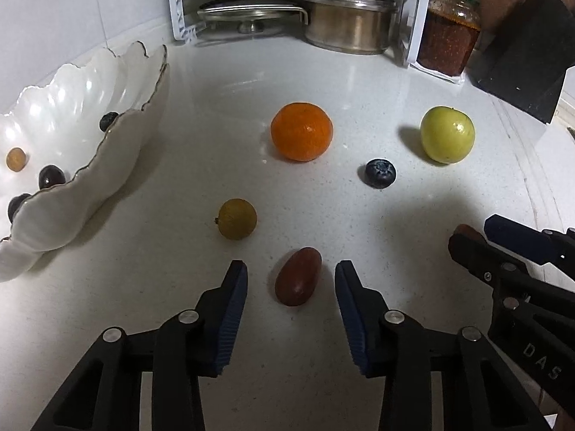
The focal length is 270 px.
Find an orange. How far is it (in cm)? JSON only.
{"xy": [302, 128], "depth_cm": 17.1}
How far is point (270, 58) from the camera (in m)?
0.332
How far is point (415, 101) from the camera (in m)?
0.268
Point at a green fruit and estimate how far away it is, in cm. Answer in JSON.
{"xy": [448, 134], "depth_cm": 16.9}
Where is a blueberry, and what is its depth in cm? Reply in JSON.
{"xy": [381, 173], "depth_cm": 16.9}
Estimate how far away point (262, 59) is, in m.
0.329
